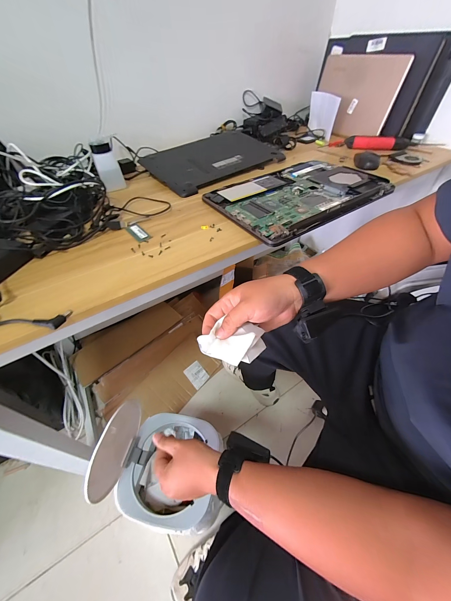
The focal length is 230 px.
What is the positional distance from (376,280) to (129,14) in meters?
0.823

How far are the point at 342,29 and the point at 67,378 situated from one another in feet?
4.933

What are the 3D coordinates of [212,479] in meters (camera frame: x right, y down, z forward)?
(-0.018, 0.248, 0.323)

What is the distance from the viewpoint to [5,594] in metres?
0.594

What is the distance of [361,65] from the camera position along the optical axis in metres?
0.722

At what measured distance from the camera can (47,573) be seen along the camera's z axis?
0.615m

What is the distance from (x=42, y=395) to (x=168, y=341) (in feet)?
1.517

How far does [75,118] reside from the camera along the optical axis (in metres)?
0.715

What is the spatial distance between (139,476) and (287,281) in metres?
0.584

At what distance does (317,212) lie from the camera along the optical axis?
45.8cm

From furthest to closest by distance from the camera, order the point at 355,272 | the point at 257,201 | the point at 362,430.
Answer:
1. the point at 257,201
2. the point at 362,430
3. the point at 355,272

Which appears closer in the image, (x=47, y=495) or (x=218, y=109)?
(x=47, y=495)

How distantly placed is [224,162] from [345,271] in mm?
499

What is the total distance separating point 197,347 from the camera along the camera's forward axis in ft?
3.354

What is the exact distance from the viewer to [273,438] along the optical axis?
84.7 cm

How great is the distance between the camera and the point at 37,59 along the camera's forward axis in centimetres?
56.8

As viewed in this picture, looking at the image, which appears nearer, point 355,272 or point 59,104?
point 355,272

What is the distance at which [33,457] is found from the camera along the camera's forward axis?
501 mm

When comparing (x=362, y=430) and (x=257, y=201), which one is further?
(x=257, y=201)

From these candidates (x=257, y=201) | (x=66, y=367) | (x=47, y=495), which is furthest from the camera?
(x=66, y=367)

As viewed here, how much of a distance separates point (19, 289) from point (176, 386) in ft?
2.288

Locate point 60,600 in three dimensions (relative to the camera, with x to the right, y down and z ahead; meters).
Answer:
(-0.416, 0.757, 0.588)

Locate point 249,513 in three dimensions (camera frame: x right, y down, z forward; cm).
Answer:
(2.9, 26.5, 29.0)
